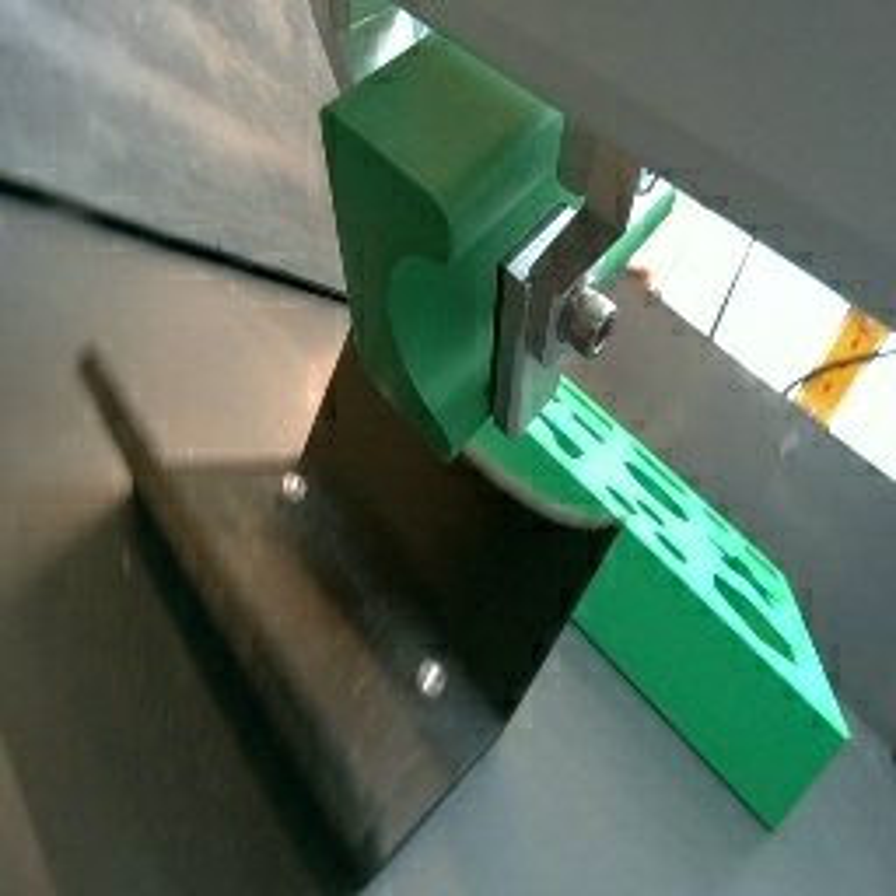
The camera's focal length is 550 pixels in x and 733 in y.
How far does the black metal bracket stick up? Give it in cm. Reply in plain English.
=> It's 6.0 cm tall.
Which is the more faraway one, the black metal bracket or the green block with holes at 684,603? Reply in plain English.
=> The green block with holes is the more distant one.
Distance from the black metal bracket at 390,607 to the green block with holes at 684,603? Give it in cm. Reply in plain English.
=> About 15.5 cm apart.
